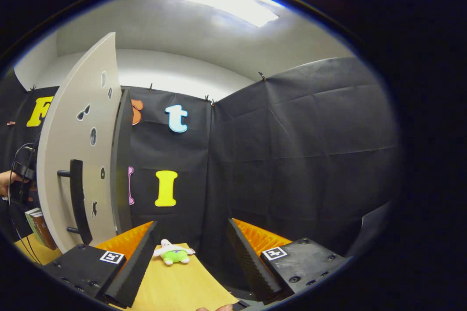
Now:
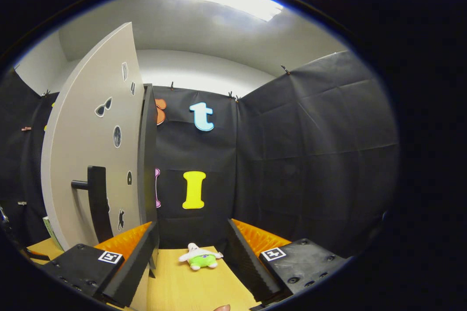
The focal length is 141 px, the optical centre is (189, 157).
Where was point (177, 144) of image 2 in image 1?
[151, 144]
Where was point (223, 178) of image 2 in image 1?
[194, 178]
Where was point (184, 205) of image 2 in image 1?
[156, 203]
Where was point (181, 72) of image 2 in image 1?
[162, 73]
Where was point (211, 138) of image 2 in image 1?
[184, 139]
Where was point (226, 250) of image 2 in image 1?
[201, 247]
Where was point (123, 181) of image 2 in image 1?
[98, 176]
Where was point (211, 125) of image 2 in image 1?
[184, 127]
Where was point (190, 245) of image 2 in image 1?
[163, 241]
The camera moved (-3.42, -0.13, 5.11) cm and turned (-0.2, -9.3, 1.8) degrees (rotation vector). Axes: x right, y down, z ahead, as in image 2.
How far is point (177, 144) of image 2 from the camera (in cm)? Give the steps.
In image 1: (151, 144)
Lens distortion: small
Without the rotation = (151, 144) rotated by (0.2, 9.3, -1.8) degrees = (174, 145)
Disparity in x = 174 - 177 = -3 px, too small to triangulate
Depth by eye ≈ 102.6 cm
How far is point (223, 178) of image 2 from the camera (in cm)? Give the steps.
In image 1: (194, 178)
Lens distortion: small
Without the rotation = (194, 178) rotated by (0.2, 9.3, -1.8) degrees = (218, 177)
Disparity in x = 218 - 223 = -5 px, too small to triangulate
Depth by eye ≈ 111.5 cm
